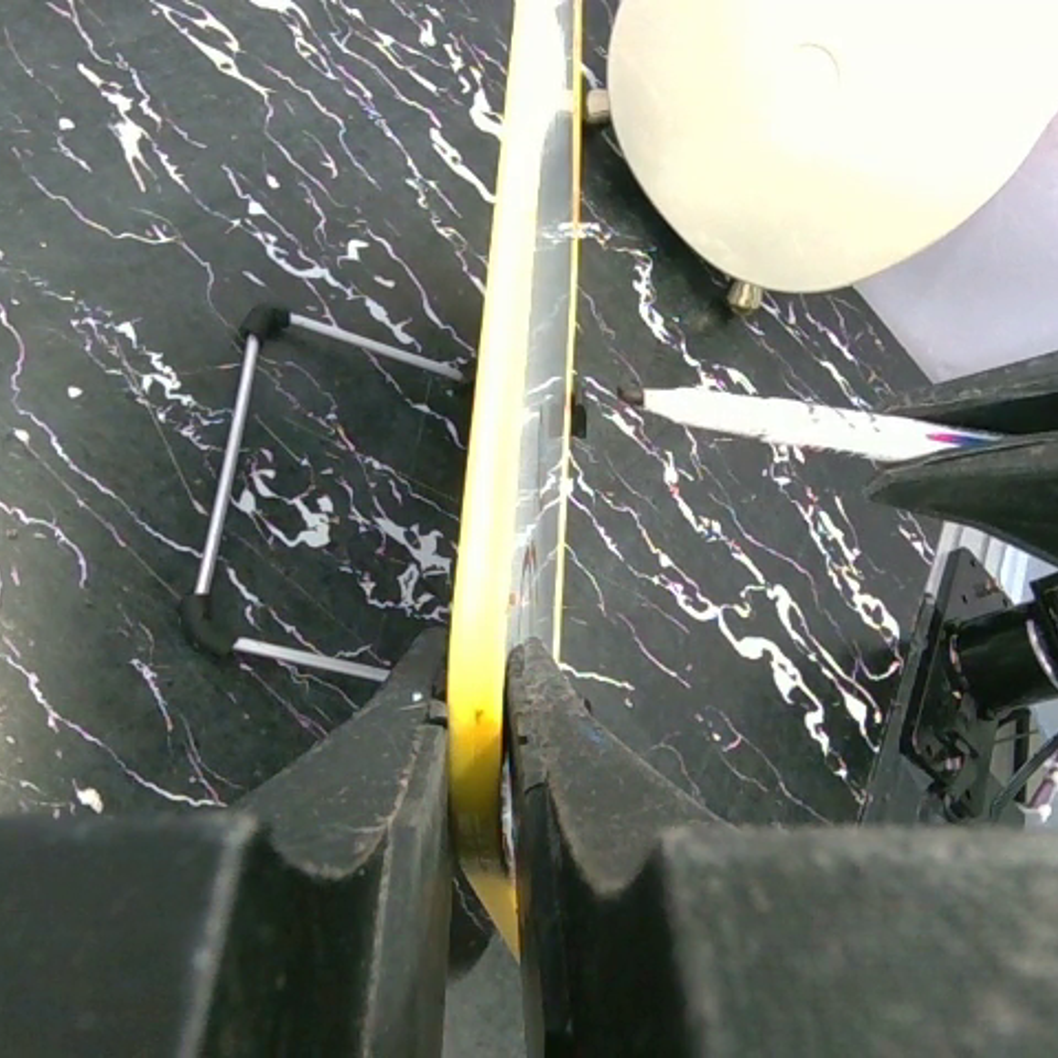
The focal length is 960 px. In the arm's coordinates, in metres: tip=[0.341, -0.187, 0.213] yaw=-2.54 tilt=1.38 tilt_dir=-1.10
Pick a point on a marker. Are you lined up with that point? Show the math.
Marker: at (891, 439)
Spot straight below the gripper: (117, 830)
Gap right in the image ≈ 0.098 m
Gap up in the image ≈ 0.064 m
Image right, in the arm's axes = (cos(yaw), sin(yaw)) = (cos(-2.54), sin(-2.54)) = (-0.824, -0.566)
Image up, in the arm's axes = (-sin(yaw), cos(yaw)) = (0.566, -0.824)
Move = gap right × image right + gap up × image up = 0.098 × (-0.824, -0.566) + 0.064 × (0.566, -0.824) = (-0.045, -0.108) m
Target = tip + move = (0.341, -0.187) + (-0.045, -0.108) = (0.296, -0.295) m
Length of the move = √((-0.045)² + (-0.108)²) = 0.117 m
Lined up (within 0.02 m)? 0.117 ≥ 0.02, so no
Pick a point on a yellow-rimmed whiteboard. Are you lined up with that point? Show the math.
Yellow-rimmed whiteboard: at (508, 571)
Spot straight below the gripper: (117, 830)
Gap right in the image ≈ -0.014 m, ignoring height (the point only appears right of the landing spot because of the viewpoint)
Gap up in the image ≈ 0.000 m
Image right, in the arm's axes = (cos(yaw), sin(yaw)) = (cos(-2.54), sin(-2.54)) = (-0.824, -0.566)
Image up, in the arm's axes = (-sin(yaw), cos(yaw)) = (0.566, -0.824)
Move = gap right × image right + gap up × image up = -0.014 × (-0.824, -0.566) + 0.000 × (0.566, -0.824) = (0.012, 0.008) m
Target = tip + move = (0.341, -0.187) + (0.012, 0.008) = (0.353, -0.179) m
Length of the move = √(0.012² + 0.008²) = 0.014 m
Lined up (within 0.02 m)? 0.014 < 0.02, so yes
